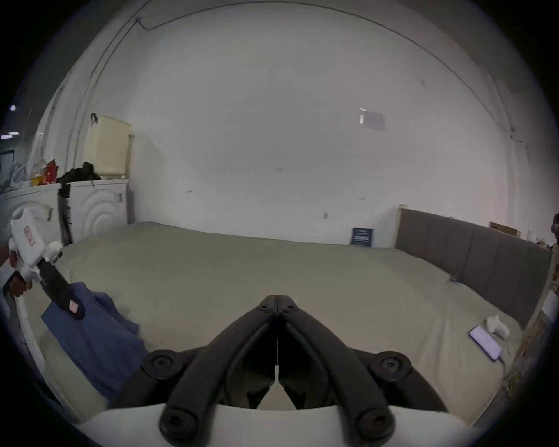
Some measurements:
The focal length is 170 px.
Question: How much is the distance from the spot at pixel (x=229, y=335) to the spot at pixel (x=350, y=226)? (in mm)
Answer: 1168

Question: Next, the distance between the spot at pixel (x=246, y=252) and the spot at pixel (x=397, y=239). (in mm)
Answer: 1050

Question: Report the depth value at the spot at pixel (x=389, y=288). (in mm)
Answer: 492

